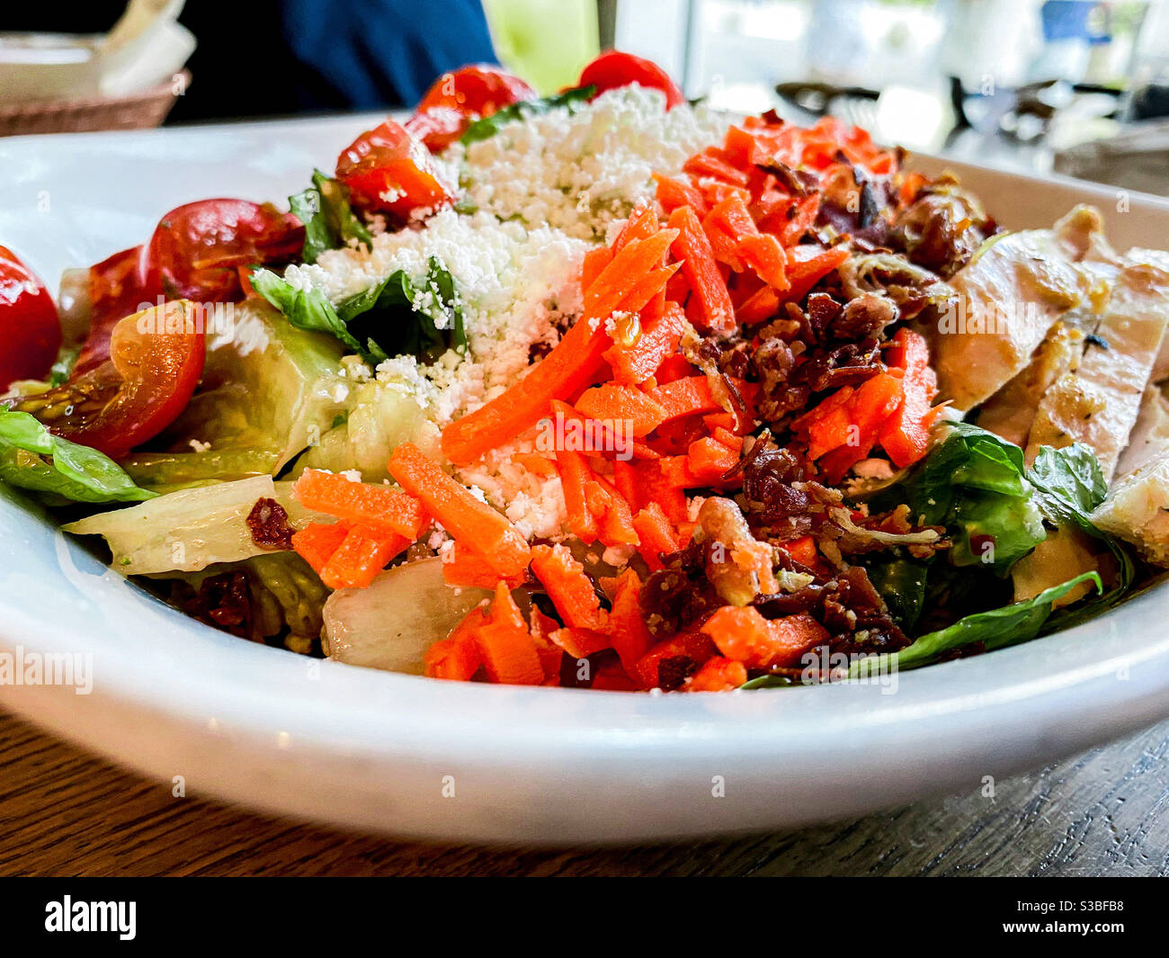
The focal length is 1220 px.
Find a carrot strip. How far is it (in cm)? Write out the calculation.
Pixel: (566, 353)
Edge pixels: (460, 461), (676, 232)
Span in the image = √((676 − 460)² + (461 − 232)²) = 315 px
True span ≈ 4.7 cm
Distance from the camera = focal length × true span ÷ span in the image = 1220 × 4.7 ÷ 315 = 18.2 cm
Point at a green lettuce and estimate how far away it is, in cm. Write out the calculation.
Pixel: (985, 628)
Edge pixels: (852, 675), (1102, 584)
Span in the image = √((1102 − 852)² + (675 − 584)²) = 266 px
True span ≈ 3.6 cm
Distance from the camera = focal length × true span ÷ span in the image = 1220 × 3.6 ÷ 266 = 16.5 cm
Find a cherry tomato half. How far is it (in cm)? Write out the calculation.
Pixel: (129, 381)
Edge pixels: (59, 435), (202, 327)
Span in the image = √((202 − 59)² + (435 − 327)²) = 179 px
True span ≈ 2.9 cm
Distance from the camera = focal length × true span ÷ span in the image = 1220 × 2.9 ÷ 179 = 19.8 cm
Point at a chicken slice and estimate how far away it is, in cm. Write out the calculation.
Pixel: (1012, 304)
Edge pixels: (940, 398), (1092, 209)
Span in the image = √((1092 − 940)² + (398 − 209)²) = 243 px
True span ≈ 4.1 cm
Distance from the camera = focal length × true span ÷ span in the image = 1220 × 4.1 ÷ 243 = 20.6 cm
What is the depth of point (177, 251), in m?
0.220
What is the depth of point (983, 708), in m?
0.136
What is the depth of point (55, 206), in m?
0.247
